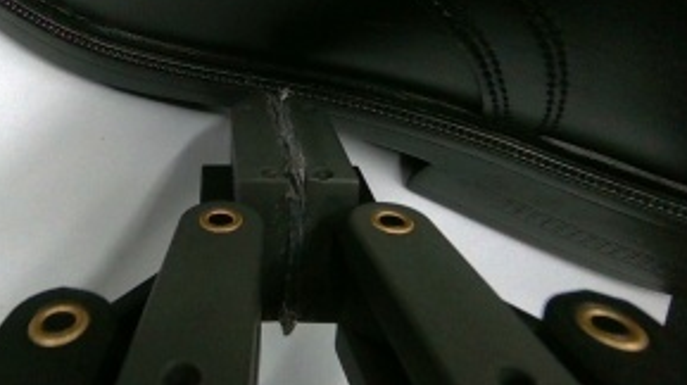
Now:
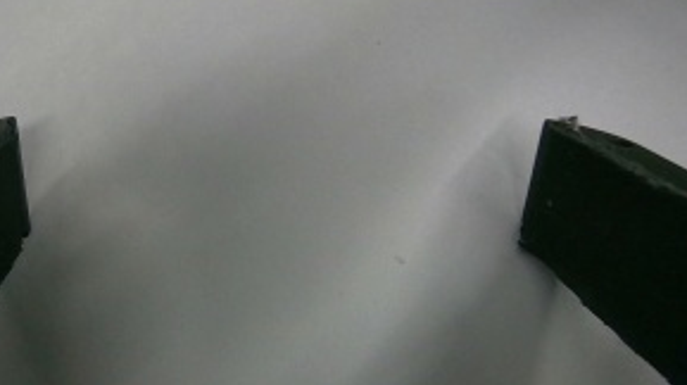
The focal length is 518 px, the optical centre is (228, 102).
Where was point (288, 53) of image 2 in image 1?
[14, 159]
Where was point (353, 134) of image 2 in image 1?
[74, 238]
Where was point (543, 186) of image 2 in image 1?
on the gripper
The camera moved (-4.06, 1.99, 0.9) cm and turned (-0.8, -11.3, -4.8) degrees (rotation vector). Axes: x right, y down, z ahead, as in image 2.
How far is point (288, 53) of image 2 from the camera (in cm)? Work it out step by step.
Match in image 1: (14, 159)
Lens distortion: small
Without the rotation = (14, 159) rotated by (0.8, 11.3, 4.8) degrees = (123, 136)
Disparity in x = 123 - 288 = -165 px
Pixels from centre = 123 - 228 = -105 px
Depth = (focal length * move right - pixels from centre * move ahead) / disparity = (518 * (-4.06) - (-105) * 0.9) / (-165) = (-2103.08 - (-94.5)) / (-165) = -2008.58 / (-165) = 12.2 cm
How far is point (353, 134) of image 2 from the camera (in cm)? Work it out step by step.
Match in image 1: (74, 238)
Lens distortion: small
Without the rotation = (74, 238) rotated by (0.8, 11.3, 4.8) degrees = (171, 217)
Disparity in x = 171 - 353 = -182 px
Pixels from centre = 171 - 228 = -57 px
Depth = (focal length * move right - pixels from centre * move ahead) / disparity = (518 * (-4.06) - (-57) * 0.9) / (-182) = (-2103.08 - (-51.3)) / (-182) = -2051.78 / (-182) = 11.3 cm
